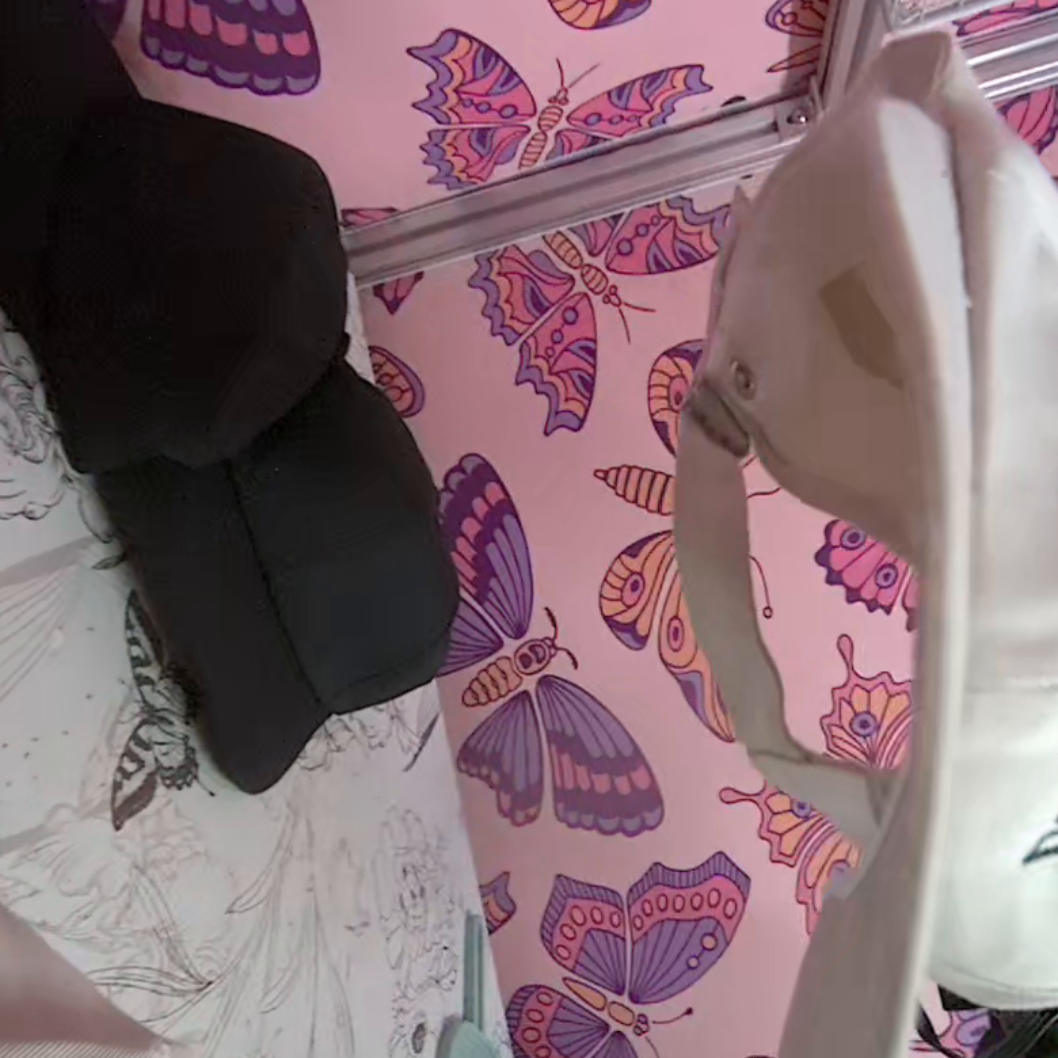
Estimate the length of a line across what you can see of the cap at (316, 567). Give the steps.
Physical size ≈ 15.2 cm
Edge pixels: (161, 642), (435, 511)
Size in pixels = √((435 − 161)² + (642 − 511)²) = 304 px
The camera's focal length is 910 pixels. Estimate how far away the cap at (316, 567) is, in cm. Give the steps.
Depth = focal length × physical size ÷ size in pixels = 910 × 15.2 ÷ 304 = 45.5 cm
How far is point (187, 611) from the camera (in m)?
0.386
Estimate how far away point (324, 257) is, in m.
0.416
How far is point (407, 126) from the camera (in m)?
0.622
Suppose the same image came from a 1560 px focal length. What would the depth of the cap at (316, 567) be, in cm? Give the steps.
Depth = focal length × physical size ÷ size in pixels = 1560 × 15.2 ÷ 304 = 78.0 cm
